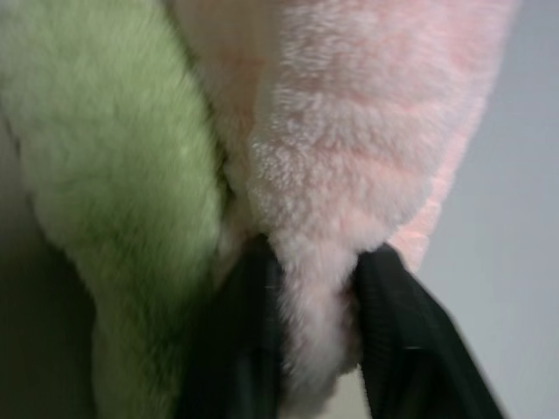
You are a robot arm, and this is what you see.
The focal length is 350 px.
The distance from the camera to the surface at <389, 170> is 6.9 centimeters.
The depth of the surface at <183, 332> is 8.0 centimeters.
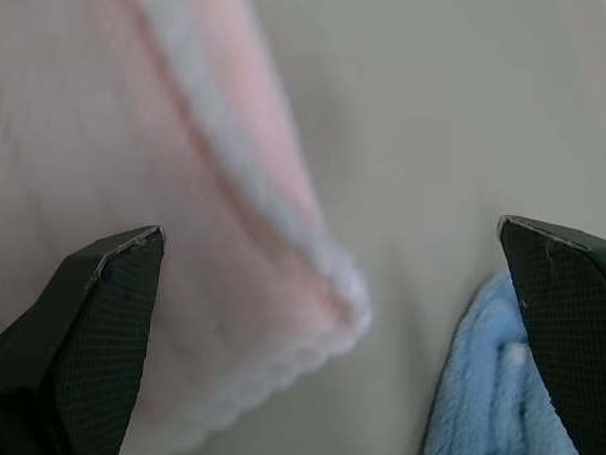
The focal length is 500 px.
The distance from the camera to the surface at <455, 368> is 16.5 centimeters.
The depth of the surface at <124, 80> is 10.2 centimeters.
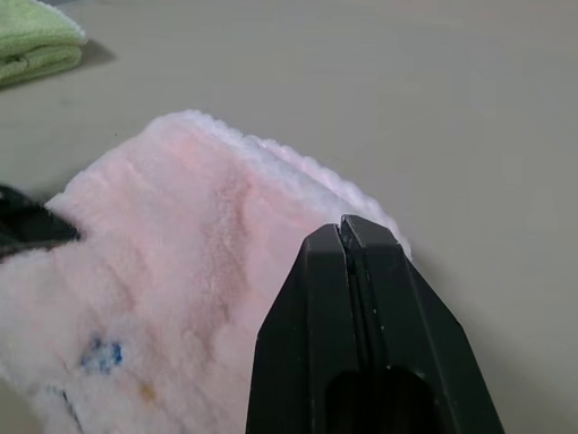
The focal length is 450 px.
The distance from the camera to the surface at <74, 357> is 14.3 centimeters.
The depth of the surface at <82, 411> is 13.0 centimeters.
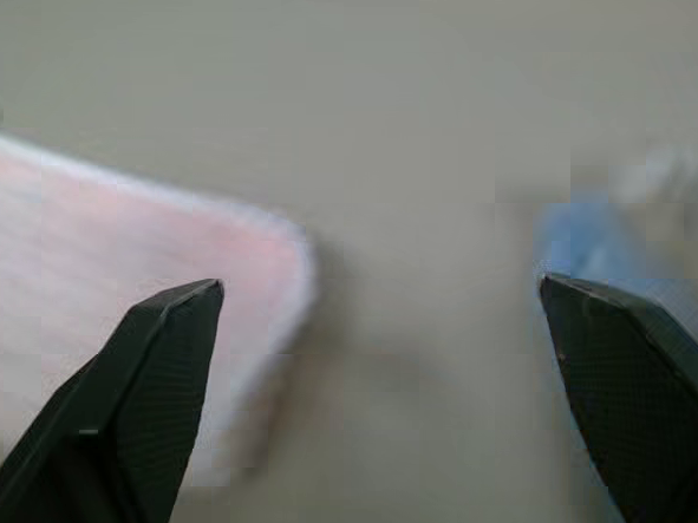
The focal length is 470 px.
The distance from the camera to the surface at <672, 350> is 6.7 centimeters.
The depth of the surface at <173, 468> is 7.2 centimeters.
